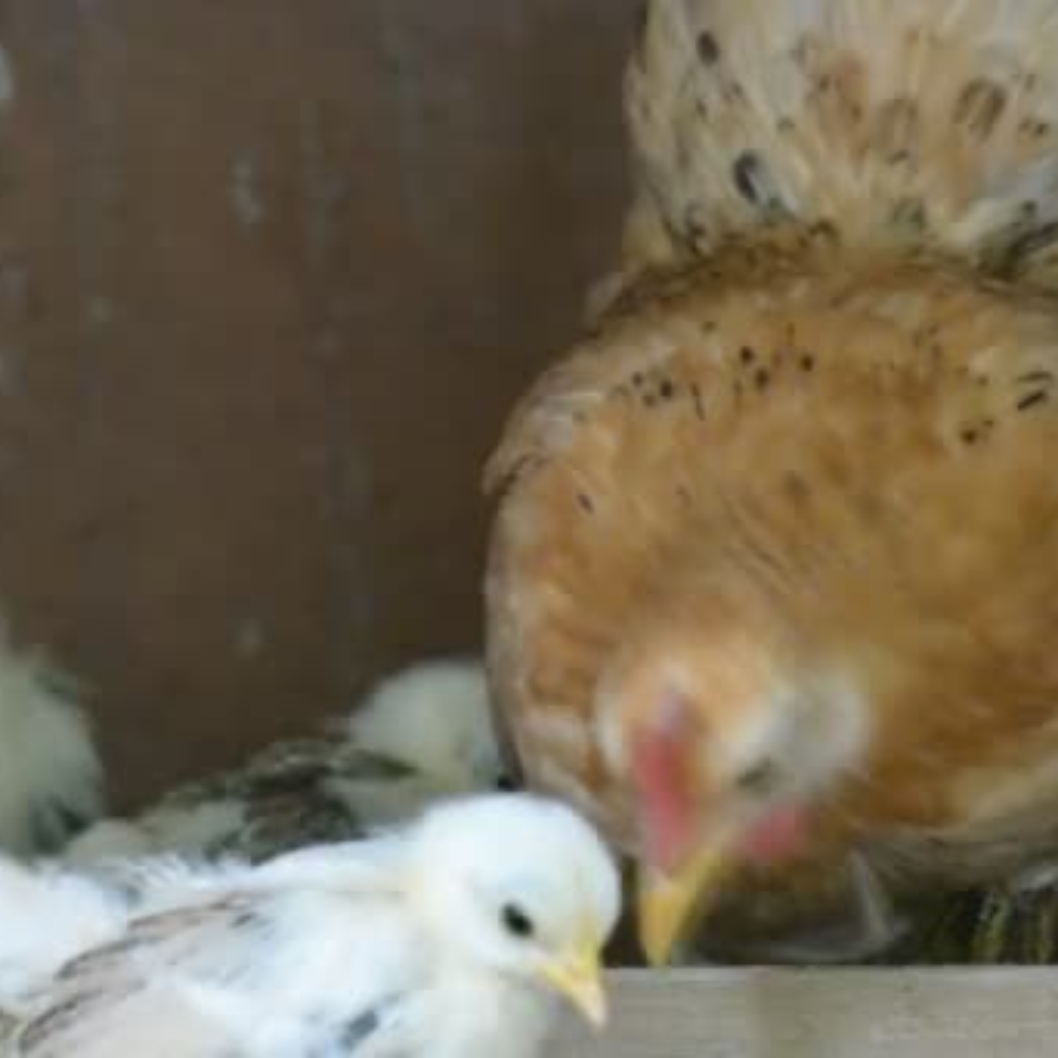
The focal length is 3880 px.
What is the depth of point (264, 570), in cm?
79.8
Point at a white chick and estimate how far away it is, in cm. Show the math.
Pixel: (329, 778)
Edge pixels: (72, 864), (490, 719)
Size in the image = sqrt((490 - 72)^2 + (864 - 719)^2) = 442 px
True size: about 8.0 cm
Distance from the camera = focal length * true size / size in the image = 3880 * 8.0 / 442 = 70.2 cm
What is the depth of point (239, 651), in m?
0.80
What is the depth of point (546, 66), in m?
0.77
